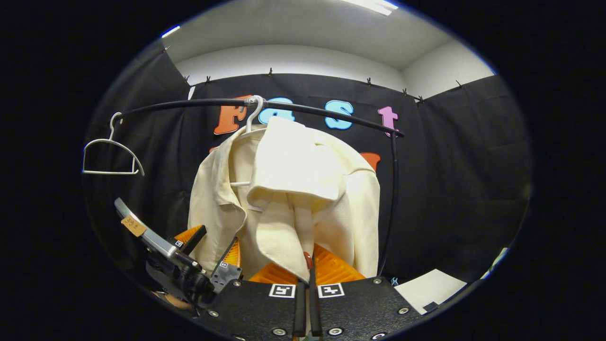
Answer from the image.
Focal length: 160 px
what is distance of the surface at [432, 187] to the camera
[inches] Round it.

33 in

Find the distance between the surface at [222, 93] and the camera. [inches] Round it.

36 in

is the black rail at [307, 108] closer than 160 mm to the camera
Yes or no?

no

